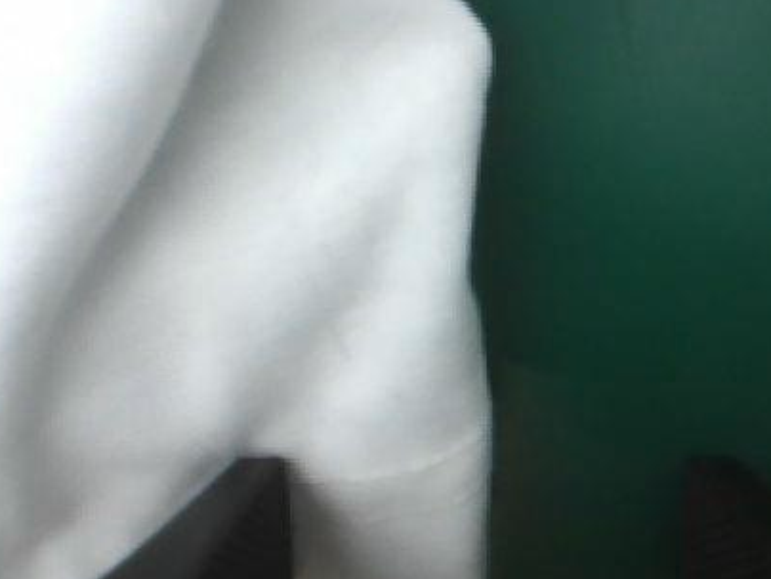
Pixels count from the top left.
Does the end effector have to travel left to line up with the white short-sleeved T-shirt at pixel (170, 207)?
yes
